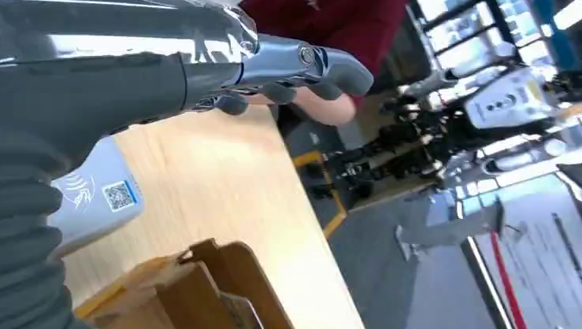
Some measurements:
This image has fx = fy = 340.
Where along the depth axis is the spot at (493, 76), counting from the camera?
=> The estimated depth of the spot at (493, 76) from the camera is 164.5 cm.
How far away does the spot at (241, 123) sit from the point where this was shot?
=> The spot at (241, 123) has a depth from the camera of 52.2 cm.
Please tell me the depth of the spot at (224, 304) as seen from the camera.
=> The z-distance from the camera to the spot at (224, 304) is 20.2 cm.
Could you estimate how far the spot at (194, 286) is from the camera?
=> Relative to the camera, the spot at (194, 286) sits at a depth of 20.9 cm.
